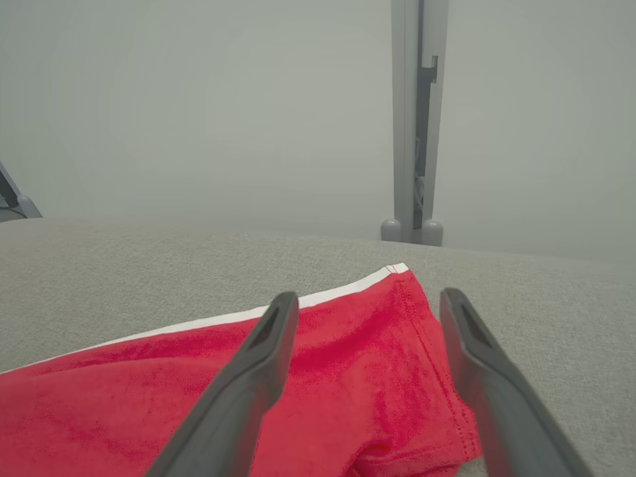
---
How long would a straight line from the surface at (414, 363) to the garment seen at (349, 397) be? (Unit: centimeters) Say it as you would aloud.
Five centimetres.
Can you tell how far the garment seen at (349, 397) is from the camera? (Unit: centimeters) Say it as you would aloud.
Nineteen centimetres.
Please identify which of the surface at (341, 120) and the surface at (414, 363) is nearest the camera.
The surface at (414, 363).
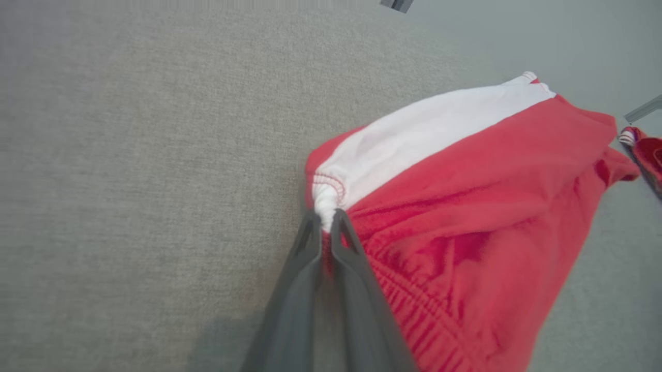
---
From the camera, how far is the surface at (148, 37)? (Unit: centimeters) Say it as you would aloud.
Fourteen centimetres.
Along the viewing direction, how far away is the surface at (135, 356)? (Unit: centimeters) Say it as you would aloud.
Eight centimetres.
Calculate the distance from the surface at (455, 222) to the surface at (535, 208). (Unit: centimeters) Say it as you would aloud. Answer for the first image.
Fourteen centimetres.
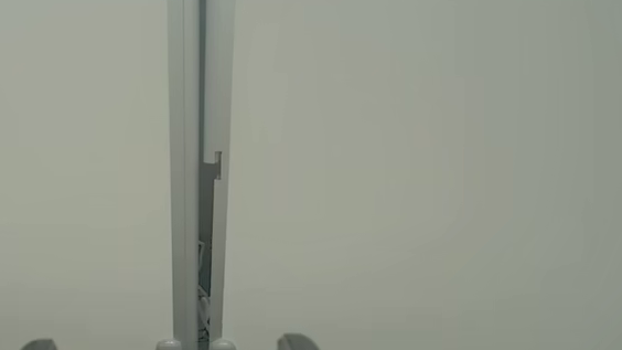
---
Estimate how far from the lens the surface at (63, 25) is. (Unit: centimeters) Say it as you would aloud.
Sixty-six centimetres.
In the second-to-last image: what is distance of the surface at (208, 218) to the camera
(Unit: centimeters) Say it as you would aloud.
Eleven centimetres.
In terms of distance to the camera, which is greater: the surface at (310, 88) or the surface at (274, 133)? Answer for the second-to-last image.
The surface at (310, 88).
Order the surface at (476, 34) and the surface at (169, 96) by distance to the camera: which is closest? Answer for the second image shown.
The surface at (169, 96).
